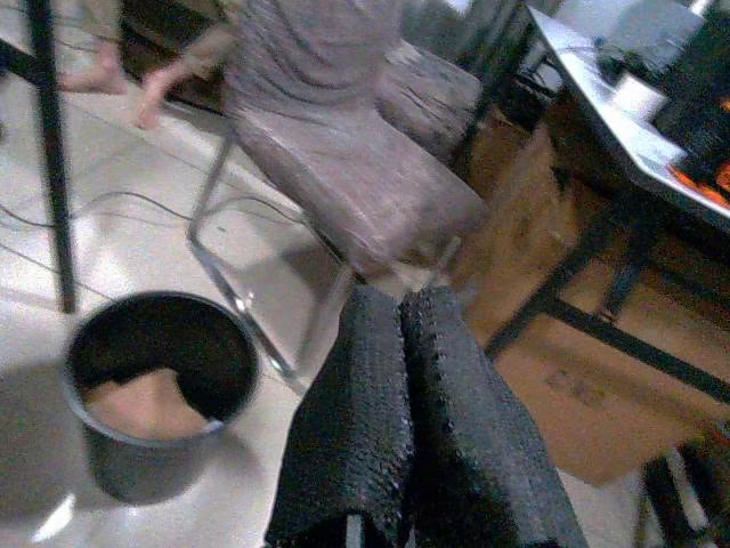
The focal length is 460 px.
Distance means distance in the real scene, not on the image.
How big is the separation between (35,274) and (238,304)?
408 millimetres

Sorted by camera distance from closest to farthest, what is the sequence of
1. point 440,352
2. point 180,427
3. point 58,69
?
point 440,352, point 58,69, point 180,427

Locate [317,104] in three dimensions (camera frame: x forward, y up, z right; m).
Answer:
(1.017, 0.358, -0.102)

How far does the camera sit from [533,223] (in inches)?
37.76

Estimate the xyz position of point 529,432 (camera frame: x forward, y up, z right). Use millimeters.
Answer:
(65, -23, 23)

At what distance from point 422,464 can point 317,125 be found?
0.962 metres

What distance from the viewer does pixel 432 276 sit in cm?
121.3

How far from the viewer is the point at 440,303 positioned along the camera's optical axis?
0.280 feet

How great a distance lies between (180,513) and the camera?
76.3 cm

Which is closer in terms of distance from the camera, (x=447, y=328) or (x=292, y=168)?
(x=447, y=328)

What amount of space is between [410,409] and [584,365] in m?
0.952

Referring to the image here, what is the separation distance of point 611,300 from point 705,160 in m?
0.242

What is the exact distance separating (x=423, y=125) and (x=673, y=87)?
0.552 m

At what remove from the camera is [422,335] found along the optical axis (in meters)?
0.077

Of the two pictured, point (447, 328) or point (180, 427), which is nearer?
point (447, 328)

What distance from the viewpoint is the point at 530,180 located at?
113.8 cm

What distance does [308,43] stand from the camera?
36.69 inches

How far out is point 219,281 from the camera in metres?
1.116

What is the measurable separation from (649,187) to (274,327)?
0.815 meters

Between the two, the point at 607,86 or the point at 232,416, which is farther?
the point at 607,86

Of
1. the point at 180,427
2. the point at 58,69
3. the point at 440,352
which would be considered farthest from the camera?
the point at 180,427

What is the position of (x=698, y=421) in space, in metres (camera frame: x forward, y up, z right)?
(0.900, -0.298, 0.649)

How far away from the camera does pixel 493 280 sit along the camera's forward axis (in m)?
0.994
